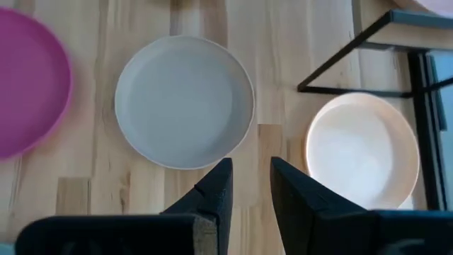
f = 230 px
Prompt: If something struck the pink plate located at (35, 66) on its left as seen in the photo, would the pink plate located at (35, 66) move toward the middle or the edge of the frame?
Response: the middle

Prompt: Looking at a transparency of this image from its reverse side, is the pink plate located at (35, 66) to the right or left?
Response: right

